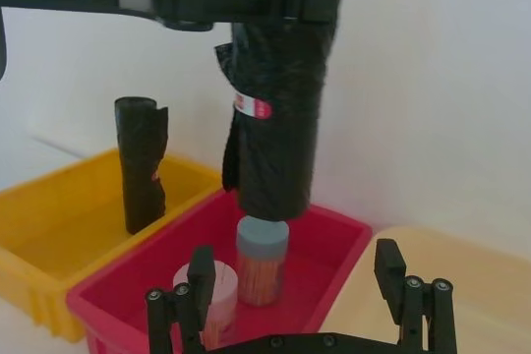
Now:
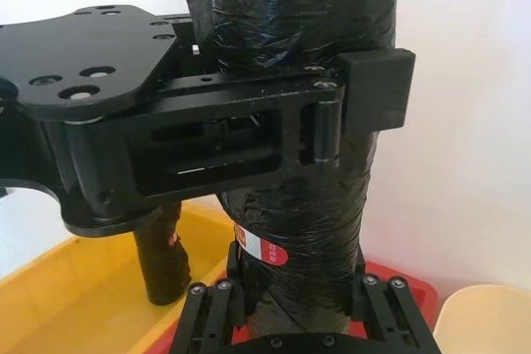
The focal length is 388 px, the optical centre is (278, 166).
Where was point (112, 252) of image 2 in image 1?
[95, 188]
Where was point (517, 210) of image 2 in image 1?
[431, 158]
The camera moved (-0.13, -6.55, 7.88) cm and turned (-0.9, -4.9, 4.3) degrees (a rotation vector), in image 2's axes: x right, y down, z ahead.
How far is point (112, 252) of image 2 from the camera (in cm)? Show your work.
Match in image 1: (95, 188)
Lens distortion: small
Corrected for the turn = (95, 188) rotated by (0.9, 4.9, -4.3) degrees = (136, 193)
Parallax in y = 193 − 252 = -59 px
Pixels from centre = 193 − 166 = 27 px
Depth = (focal length × move down − pixels from centre × move ahead) / parallax = (388 × (-6.55) − 27 × 7.88) / (-59) = (-2541.4 − 212.76) / (-59) = -2754.16 / (-59) = 46.7 cm
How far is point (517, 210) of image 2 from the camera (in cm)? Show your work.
Match in image 1: (431, 158)
Lens distortion: small
Corrected for the turn = (431, 158) rotated by (0.9, 4.9, -4.3) degrees = (470, 138)
Parallax in y = 138 − 210 = -72 px
Pixels from centre = 138 − 166 = -28 px
Depth = (focal length × move down − pixels from centre × move ahead) / parallax = (388 × (-6.55) − (-28) × 7.88) / (-72) = (-2541.4 − (-220.64)) / (-72) = -2320.76 / (-72) = 32.2 cm
